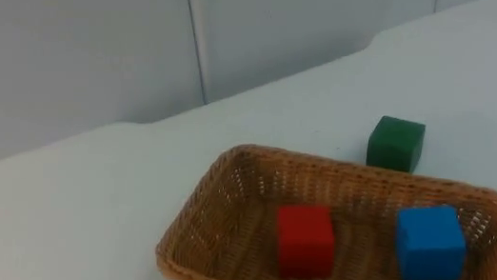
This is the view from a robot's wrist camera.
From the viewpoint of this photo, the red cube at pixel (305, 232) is 51.9 cm away.
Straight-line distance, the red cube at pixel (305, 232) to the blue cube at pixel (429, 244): 10.6 cm.
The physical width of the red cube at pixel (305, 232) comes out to 4.8 cm.
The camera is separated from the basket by 57.5 cm.
